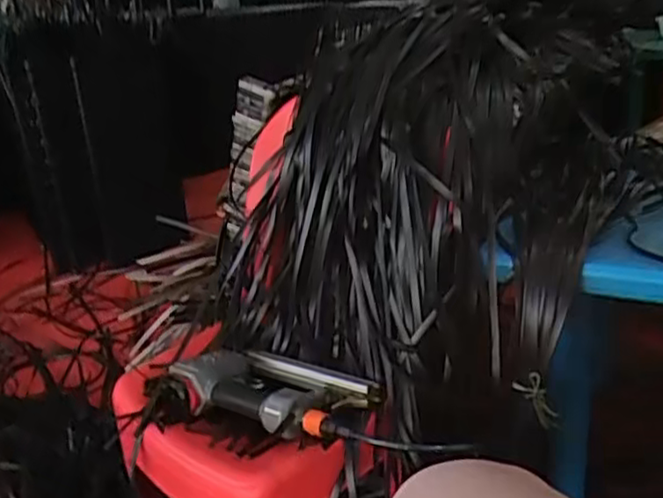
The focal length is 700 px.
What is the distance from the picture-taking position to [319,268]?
0.969 m

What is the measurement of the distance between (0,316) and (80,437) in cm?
76.3

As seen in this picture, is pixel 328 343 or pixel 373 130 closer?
pixel 373 130

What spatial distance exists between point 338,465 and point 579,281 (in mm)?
347

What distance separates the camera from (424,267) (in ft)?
2.765

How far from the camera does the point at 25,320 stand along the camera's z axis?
193.0 cm

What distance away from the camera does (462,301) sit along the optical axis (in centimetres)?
85.2

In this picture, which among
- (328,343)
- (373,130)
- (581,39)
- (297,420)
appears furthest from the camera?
(581,39)

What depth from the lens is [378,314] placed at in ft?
2.877

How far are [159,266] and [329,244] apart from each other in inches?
15.95

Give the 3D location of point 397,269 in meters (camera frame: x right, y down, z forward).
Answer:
(0.080, 0.025, 0.857)

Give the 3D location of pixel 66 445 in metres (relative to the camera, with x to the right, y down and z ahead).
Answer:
(-0.483, 0.358, 1.282)

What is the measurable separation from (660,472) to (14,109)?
191.5 centimetres

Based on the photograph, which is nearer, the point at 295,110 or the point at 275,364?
the point at 275,364

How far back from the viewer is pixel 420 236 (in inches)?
33.92

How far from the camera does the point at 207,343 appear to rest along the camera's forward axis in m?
1.048

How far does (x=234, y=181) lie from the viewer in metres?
1.141

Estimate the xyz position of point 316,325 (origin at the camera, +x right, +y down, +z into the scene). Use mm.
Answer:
(-20, 105, 969)

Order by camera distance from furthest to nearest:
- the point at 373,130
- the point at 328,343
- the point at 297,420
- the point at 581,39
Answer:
the point at 581,39
the point at 328,343
the point at 373,130
the point at 297,420

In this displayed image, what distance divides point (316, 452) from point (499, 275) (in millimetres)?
309

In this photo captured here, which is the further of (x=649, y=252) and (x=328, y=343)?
(x=328, y=343)

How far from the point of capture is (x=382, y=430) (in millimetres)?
846

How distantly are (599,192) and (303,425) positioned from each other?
1.716ft
